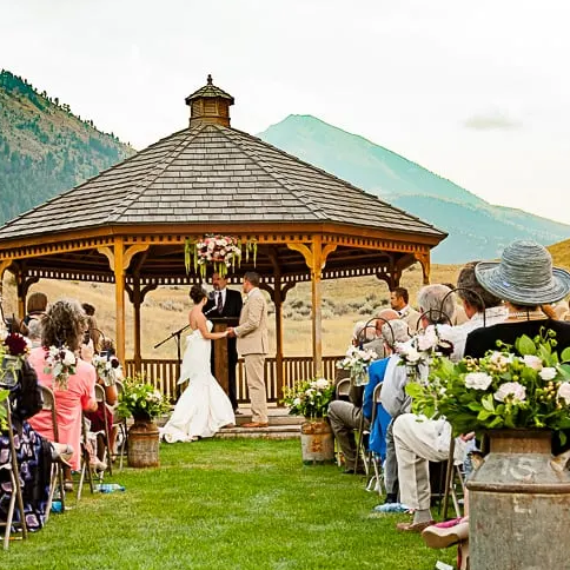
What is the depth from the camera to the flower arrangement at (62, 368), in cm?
846.9
